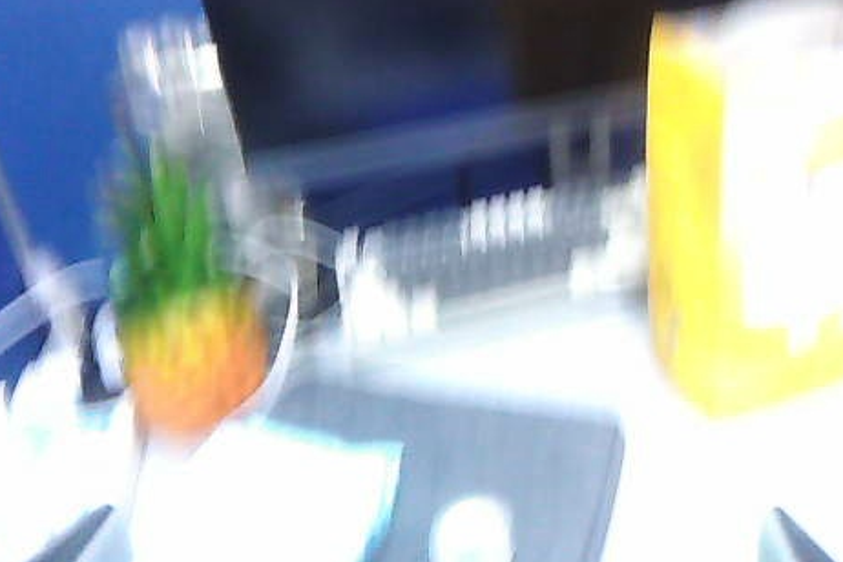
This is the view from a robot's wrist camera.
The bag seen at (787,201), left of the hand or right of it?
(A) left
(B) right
(B)

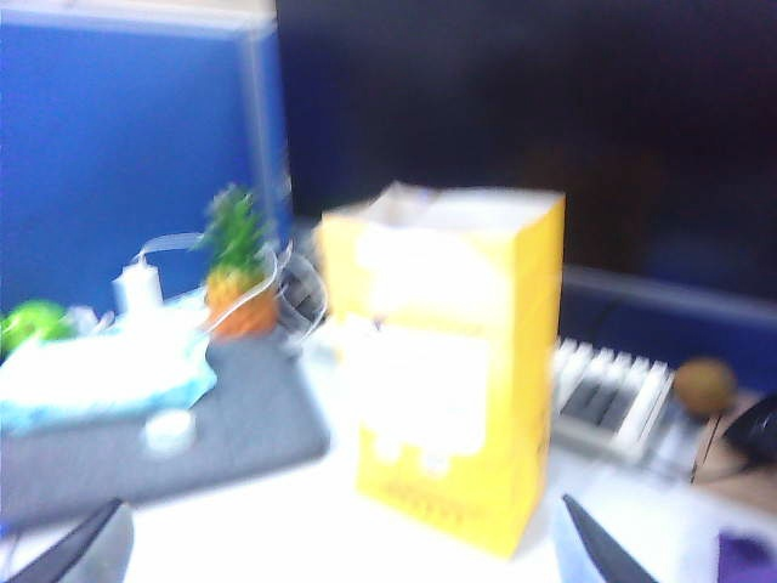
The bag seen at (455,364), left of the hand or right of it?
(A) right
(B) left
(A)

